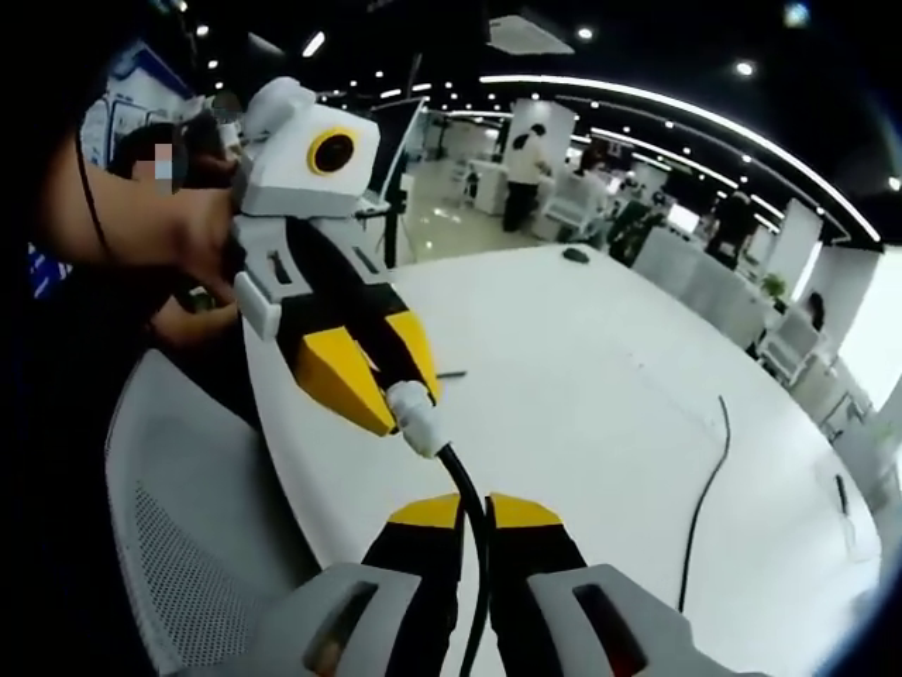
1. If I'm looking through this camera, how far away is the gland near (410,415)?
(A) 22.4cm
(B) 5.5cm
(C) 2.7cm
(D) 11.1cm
(D)
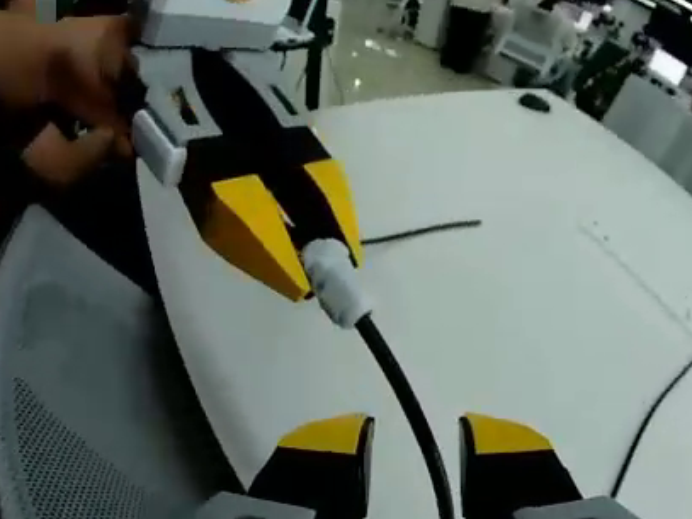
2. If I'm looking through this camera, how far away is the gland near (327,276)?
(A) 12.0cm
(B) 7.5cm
(A)
